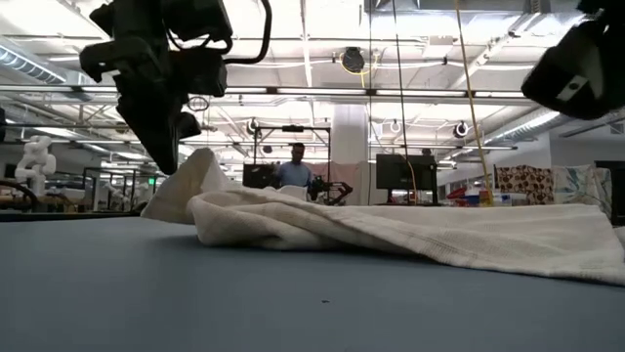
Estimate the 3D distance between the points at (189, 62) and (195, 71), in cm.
1.3
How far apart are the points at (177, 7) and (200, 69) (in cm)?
7.7
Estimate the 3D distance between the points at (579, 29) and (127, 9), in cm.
41.6
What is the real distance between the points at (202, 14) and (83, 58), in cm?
14.4
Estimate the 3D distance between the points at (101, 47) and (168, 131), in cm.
9.4
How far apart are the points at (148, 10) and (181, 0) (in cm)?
4.3
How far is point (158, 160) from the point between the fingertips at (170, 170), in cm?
1.5
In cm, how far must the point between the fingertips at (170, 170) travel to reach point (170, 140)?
3.2
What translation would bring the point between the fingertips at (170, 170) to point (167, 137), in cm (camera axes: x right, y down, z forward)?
-0.1, -3.5, -0.4
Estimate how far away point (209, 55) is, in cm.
35.0
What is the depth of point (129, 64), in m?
0.29
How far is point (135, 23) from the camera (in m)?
0.35
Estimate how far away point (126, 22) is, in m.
0.35
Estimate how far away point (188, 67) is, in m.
0.34
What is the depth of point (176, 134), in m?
0.35
